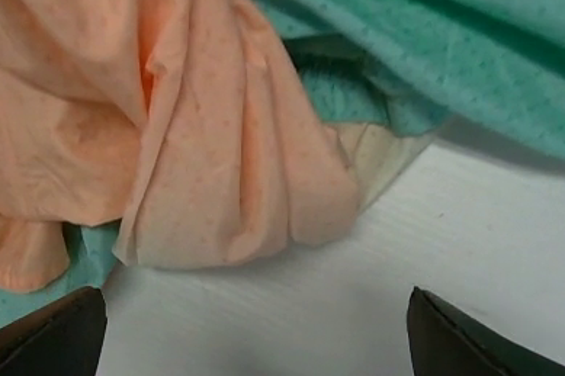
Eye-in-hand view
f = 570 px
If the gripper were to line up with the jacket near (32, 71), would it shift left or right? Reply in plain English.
Confirmed: left.
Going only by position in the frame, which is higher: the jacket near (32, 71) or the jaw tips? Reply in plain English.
In the frame, the jacket near (32, 71) appears higher than the jaw tips.
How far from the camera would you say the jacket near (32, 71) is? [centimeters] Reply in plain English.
About 15.9cm.
